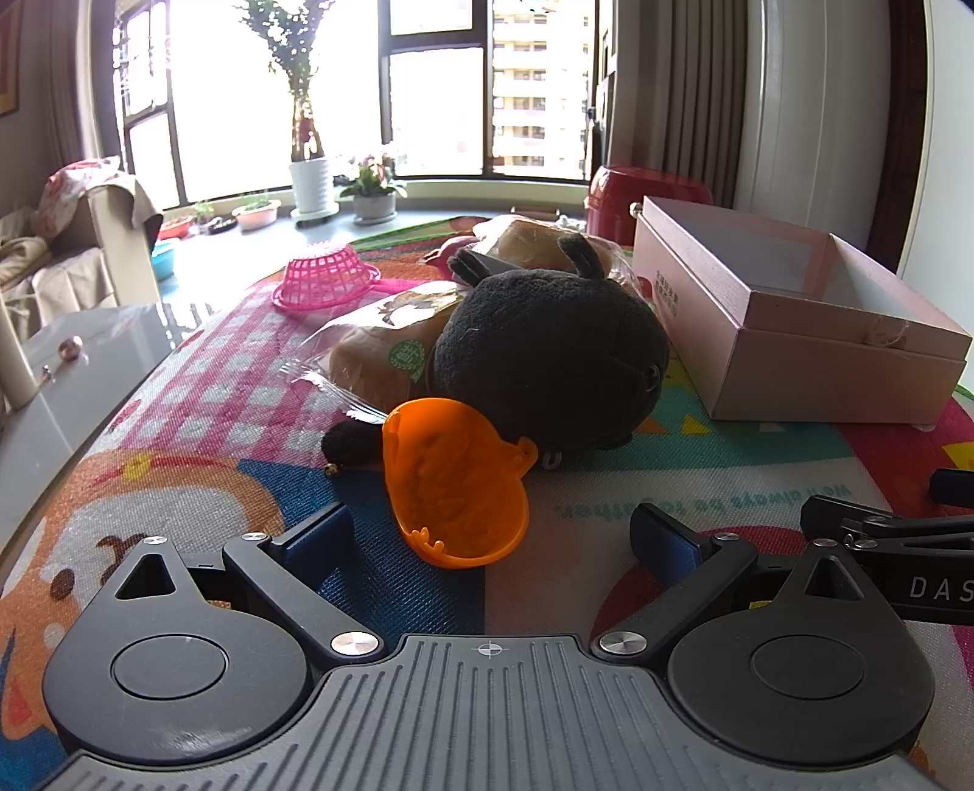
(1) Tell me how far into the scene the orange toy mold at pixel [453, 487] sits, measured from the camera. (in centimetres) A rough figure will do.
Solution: 15 cm.
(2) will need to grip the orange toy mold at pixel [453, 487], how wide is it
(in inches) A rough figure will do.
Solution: 2 in.
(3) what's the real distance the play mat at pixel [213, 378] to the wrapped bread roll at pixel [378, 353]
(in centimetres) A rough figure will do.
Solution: 11 cm.
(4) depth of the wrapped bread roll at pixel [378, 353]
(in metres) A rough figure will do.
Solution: 0.19 m.
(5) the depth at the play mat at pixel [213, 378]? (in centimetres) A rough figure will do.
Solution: 22 cm.
